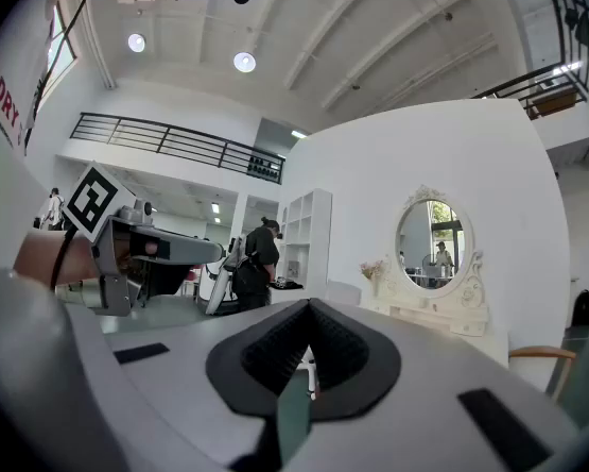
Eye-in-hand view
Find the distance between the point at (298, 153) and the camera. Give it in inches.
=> 125.5 in
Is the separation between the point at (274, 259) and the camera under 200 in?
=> Yes
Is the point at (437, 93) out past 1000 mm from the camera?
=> Yes
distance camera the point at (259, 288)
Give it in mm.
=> 1533 mm
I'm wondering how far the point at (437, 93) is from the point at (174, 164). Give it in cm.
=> 707.6 cm
